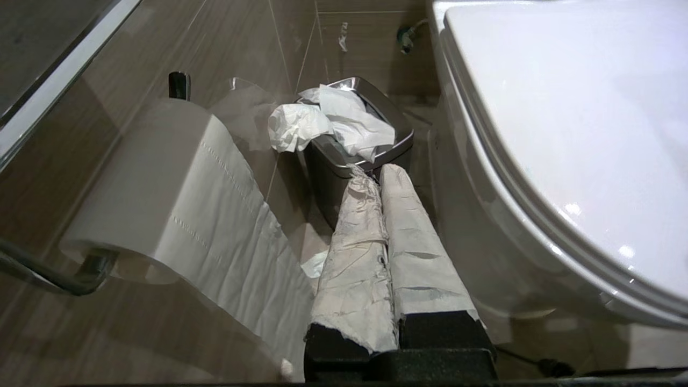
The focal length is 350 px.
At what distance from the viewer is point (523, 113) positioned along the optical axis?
1.387 ft

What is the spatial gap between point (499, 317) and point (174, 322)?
0.628 m

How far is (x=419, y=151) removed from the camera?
1018 millimetres

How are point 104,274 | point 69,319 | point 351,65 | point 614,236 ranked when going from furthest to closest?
point 351,65 > point 614,236 > point 69,319 > point 104,274

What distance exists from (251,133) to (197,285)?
34.8 centimetres

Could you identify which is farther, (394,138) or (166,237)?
(394,138)

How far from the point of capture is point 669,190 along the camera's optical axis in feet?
1.151

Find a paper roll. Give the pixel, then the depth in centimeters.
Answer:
[160,177], 19.7 centimeters

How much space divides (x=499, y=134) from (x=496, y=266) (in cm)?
28.0

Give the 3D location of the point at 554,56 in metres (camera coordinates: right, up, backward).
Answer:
(0.288, 0.196, -0.476)

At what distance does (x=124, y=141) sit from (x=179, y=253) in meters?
0.078

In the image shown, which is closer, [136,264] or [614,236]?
[136,264]

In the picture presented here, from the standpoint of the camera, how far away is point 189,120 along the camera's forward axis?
0.729 ft

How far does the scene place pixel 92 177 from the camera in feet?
0.819

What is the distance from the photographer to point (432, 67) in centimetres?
104.4

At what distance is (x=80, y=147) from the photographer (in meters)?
0.238

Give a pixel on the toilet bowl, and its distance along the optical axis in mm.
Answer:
(564, 106), 423 mm

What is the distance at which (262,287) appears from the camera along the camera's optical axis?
321mm

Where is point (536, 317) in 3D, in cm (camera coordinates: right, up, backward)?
(39.2, -24.2, -71.4)
